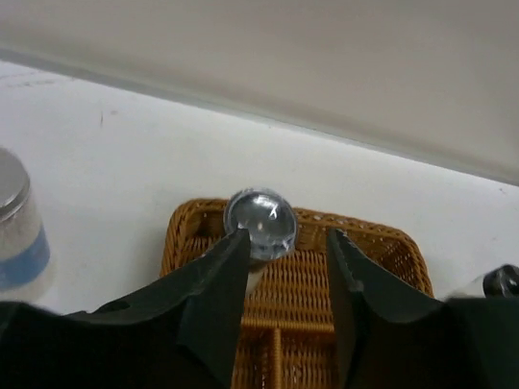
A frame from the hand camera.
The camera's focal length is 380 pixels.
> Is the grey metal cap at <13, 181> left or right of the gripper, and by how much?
6.9 inches to the left
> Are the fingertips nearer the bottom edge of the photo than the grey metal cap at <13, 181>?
yes
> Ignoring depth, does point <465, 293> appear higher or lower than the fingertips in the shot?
lower
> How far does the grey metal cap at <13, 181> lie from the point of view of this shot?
9.2 inches
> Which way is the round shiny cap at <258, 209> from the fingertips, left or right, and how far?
1.1 inches to the left
